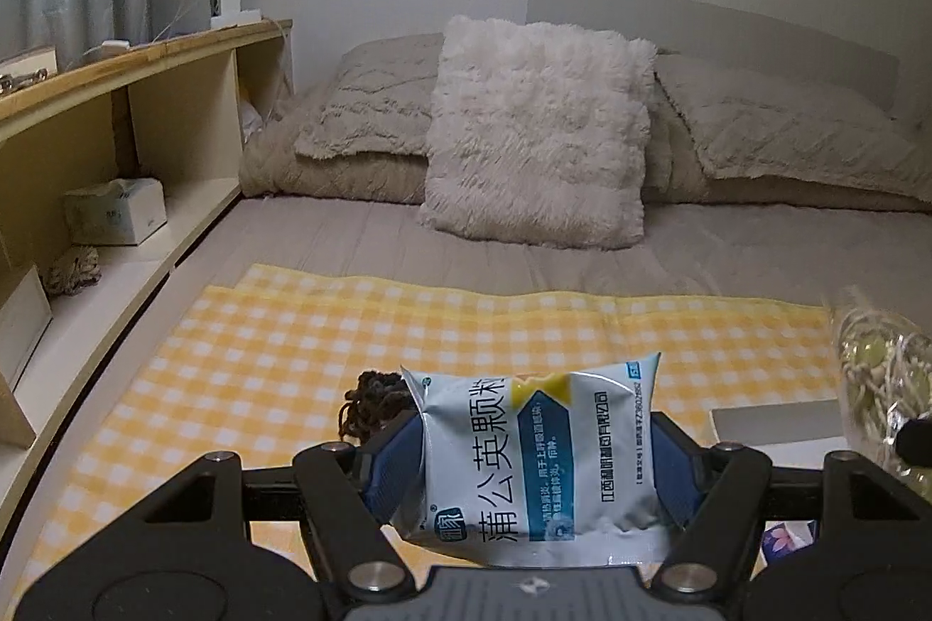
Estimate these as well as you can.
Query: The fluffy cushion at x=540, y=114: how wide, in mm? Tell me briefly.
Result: In reality, the fluffy cushion at x=540, y=114 is 343mm wide.
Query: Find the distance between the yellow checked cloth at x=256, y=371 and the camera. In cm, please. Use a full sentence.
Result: Measured from the camera, the yellow checked cloth at x=256, y=371 is 48.5cm away.
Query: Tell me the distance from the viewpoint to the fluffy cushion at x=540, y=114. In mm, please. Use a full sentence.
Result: The camera sees the fluffy cushion at x=540, y=114 at a depth of 768mm.
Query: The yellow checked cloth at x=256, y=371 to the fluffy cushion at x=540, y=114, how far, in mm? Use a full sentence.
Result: The fluffy cushion at x=540, y=114 lies at a distance from the yellow checked cloth at x=256, y=371 of about 537mm.
